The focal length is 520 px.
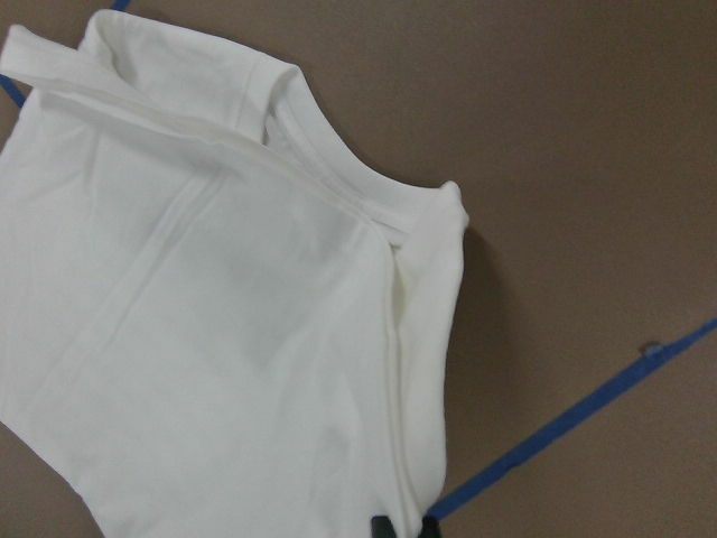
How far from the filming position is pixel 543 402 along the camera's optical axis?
28.6cm

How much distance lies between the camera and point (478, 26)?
27.7 centimetres

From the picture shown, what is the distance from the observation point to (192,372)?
33.1cm

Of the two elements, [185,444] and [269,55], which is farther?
[185,444]

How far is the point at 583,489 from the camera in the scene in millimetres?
285

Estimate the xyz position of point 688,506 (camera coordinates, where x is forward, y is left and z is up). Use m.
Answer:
(0.270, -0.172, -0.125)

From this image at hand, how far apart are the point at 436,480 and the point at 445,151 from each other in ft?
0.589

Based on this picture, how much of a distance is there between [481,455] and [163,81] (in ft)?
0.986

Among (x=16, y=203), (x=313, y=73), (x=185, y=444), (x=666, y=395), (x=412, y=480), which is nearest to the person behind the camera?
(x=412, y=480)

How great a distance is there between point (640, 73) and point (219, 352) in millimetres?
280

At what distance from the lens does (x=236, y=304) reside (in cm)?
31.7

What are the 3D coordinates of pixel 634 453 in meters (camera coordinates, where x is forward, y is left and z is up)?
(0.276, -0.147, -0.099)

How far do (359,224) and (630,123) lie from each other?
14.7 centimetres

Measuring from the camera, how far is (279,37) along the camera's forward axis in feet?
1.014

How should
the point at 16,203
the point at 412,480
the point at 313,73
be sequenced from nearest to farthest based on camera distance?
the point at 412,480 → the point at 313,73 → the point at 16,203

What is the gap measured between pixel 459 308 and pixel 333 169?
10.8 centimetres

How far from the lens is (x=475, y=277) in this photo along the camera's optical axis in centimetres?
28.9

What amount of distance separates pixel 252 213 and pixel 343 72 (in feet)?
0.319

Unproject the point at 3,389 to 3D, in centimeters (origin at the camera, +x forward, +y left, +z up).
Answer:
(37.4, 25.8, -8.9)

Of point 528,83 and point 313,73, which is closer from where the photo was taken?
point 528,83

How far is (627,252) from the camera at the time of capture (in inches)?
10.48

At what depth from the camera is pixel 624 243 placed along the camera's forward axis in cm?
26.6
